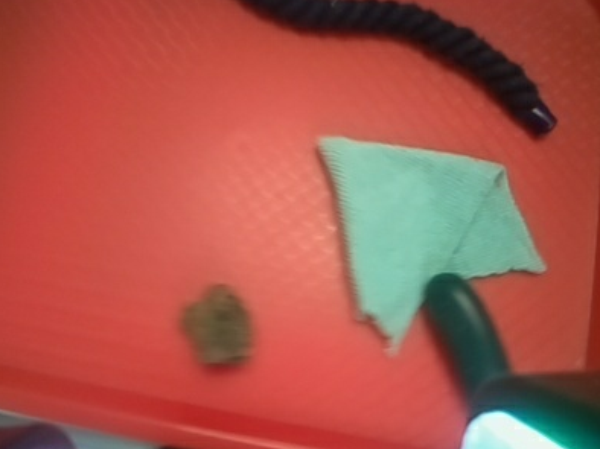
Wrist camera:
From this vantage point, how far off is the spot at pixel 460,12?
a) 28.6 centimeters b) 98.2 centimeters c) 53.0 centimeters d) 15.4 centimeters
a)
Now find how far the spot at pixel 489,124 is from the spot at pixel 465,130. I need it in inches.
0.5 inches
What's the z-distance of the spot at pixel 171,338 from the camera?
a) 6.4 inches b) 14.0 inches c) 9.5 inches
c)
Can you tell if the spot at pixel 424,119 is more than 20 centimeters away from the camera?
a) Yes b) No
a)
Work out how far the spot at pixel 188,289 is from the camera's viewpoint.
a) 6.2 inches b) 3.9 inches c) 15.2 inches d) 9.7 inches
d)
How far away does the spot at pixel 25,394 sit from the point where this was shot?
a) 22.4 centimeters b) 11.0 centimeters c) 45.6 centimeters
a)
